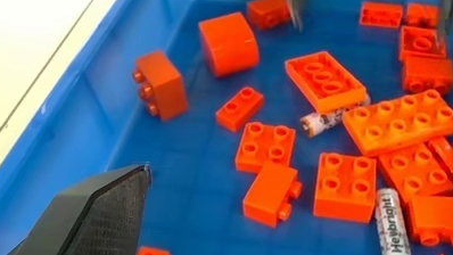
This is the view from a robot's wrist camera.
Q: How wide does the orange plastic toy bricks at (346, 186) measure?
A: Around 2.9 cm, I'd say.
